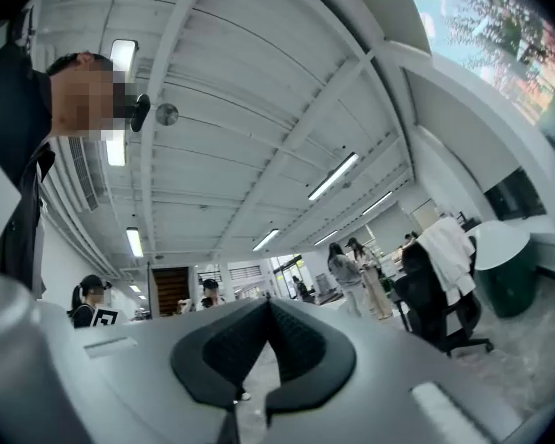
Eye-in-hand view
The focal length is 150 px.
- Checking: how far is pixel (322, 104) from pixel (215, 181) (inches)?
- about 70 inches
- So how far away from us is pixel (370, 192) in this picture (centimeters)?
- about 412 centimeters
